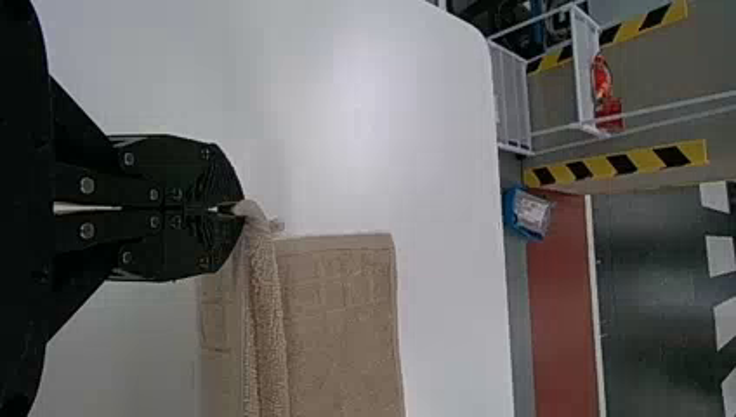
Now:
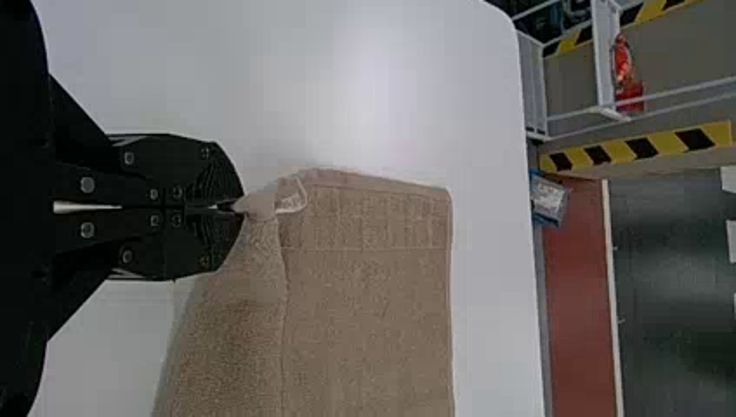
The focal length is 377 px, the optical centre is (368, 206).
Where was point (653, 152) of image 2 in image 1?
[632, 168]
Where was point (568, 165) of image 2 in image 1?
[551, 180]
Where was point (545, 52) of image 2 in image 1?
[528, 69]
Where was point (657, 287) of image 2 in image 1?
[639, 301]
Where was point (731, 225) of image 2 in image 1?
[711, 240]
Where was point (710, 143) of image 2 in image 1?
[686, 160]
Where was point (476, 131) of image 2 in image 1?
[445, 146]
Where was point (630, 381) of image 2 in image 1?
[614, 395]
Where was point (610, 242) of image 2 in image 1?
[593, 256]
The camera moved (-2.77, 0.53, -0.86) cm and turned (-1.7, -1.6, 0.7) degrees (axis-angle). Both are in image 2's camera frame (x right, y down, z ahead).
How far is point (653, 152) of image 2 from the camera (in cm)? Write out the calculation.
In image 1: (632, 168)
Lens distortion: small
Corrected for the turn = (632, 168) rotated by (1.7, 1.6, -0.7) degrees = (648, 152)
Parallax in x = 648 - 653 = -5 px, too small to triangulate
Depth by eye ≈ 171.2 cm
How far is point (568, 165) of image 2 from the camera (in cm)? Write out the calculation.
In image 1: (551, 180)
Lens distortion: small
Corrected for the turn = (551, 180) rotated by (1.7, 1.6, -0.7) degrees = (564, 166)
Parallax in x = 564 - 568 = -4 px, too small to triangulate
Depth by eye ≈ 203.0 cm
